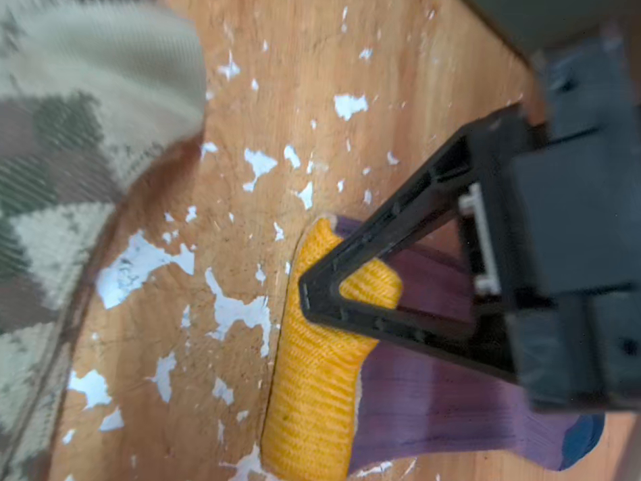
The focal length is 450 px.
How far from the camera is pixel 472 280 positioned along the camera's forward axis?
126 millimetres

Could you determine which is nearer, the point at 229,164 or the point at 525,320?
the point at 525,320

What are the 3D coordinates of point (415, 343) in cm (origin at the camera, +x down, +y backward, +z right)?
(2.9, -13.4, 2.8)

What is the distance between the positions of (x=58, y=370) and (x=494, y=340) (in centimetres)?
11.3

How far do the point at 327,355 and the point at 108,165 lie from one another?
0.295 ft

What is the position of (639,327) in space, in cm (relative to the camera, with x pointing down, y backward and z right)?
(1.4, -7.8, 5.5)

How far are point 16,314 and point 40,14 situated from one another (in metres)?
0.065

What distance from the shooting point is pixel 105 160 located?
10.3 cm

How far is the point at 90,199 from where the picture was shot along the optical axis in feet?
0.336

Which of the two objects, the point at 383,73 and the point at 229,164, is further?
the point at 383,73

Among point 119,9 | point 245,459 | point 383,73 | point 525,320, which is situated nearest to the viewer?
point 525,320

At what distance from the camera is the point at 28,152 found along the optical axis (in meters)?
0.100

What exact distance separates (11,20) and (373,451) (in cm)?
19.2

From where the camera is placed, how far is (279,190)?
171mm

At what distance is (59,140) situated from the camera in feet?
0.333

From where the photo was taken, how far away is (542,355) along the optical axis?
8.8 centimetres

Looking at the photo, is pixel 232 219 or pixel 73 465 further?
pixel 232 219

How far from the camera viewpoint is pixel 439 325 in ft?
0.424

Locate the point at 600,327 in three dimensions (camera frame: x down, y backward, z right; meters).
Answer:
(0.015, -0.081, 0.050)

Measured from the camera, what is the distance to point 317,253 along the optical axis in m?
0.164

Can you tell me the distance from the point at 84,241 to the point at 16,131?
0.027m

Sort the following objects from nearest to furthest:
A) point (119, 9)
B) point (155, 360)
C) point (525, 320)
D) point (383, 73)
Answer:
1. point (525, 320)
2. point (119, 9)
3. point (155, 360)
4. point (383, 73)
